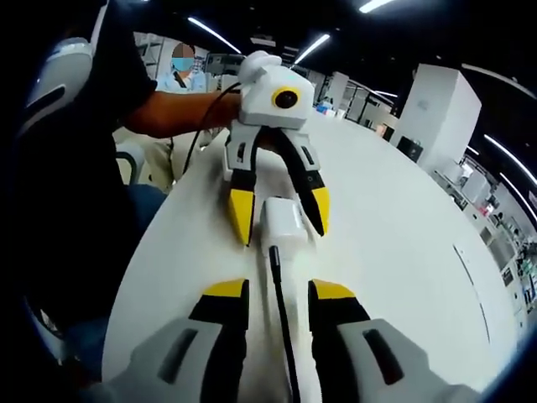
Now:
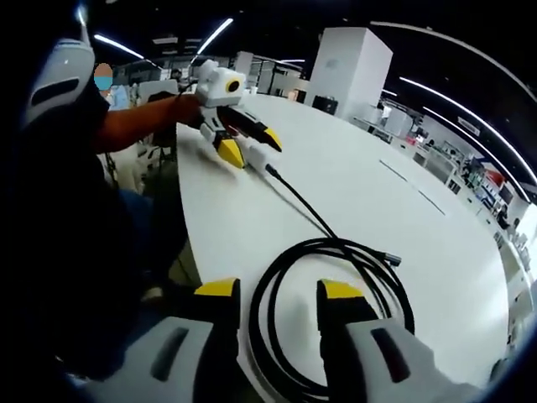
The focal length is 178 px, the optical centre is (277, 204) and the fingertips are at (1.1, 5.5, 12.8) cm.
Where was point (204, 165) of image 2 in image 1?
[216, 209]
